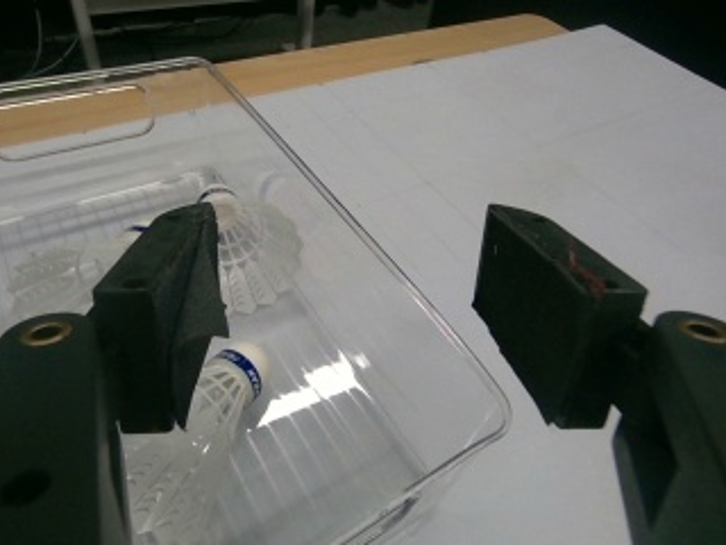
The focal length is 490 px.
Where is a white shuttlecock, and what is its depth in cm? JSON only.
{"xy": [259, 244], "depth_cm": 26.7}
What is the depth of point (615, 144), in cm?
42.1
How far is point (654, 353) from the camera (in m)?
0.072
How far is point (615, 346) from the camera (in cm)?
7.8
